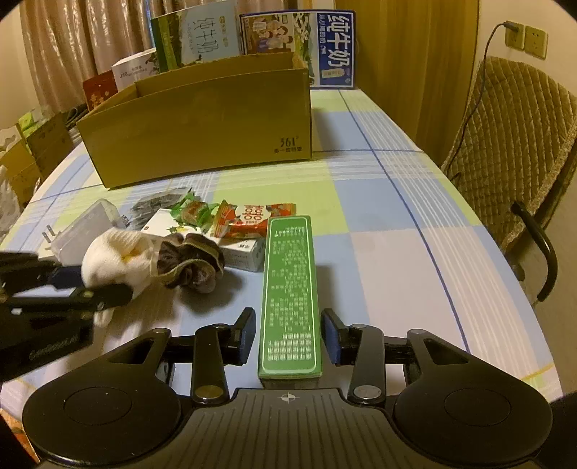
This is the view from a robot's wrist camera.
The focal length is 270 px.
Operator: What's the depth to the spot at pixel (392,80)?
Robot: 67.4 cm
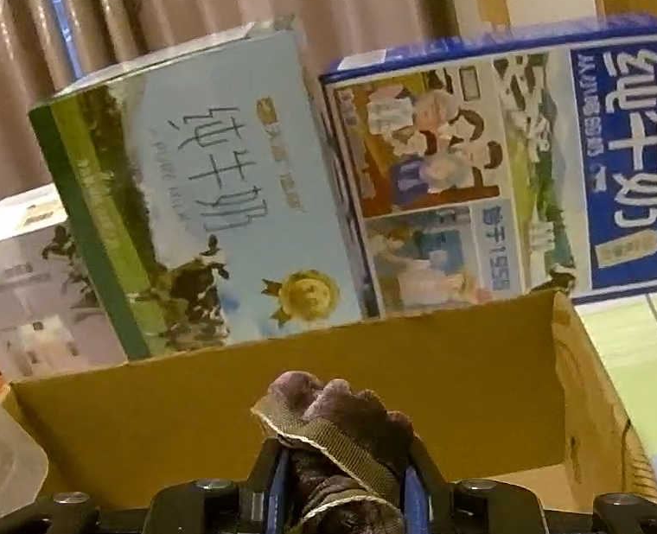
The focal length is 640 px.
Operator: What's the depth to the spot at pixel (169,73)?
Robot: 42.4 cm
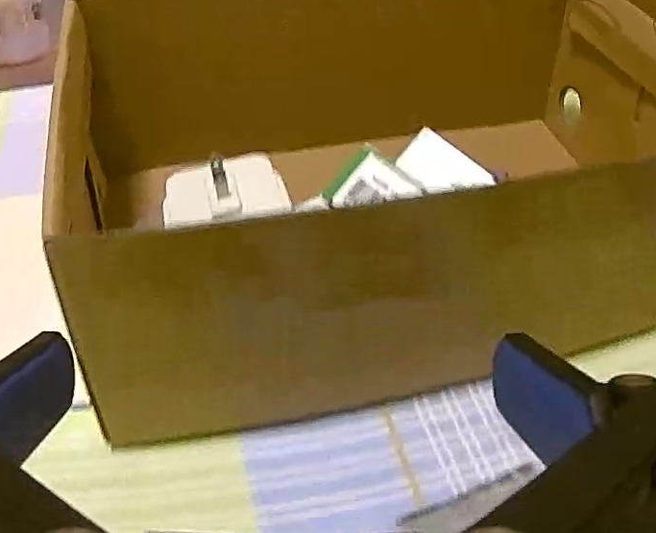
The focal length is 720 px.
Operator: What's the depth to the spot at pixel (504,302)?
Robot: 31.0 cm
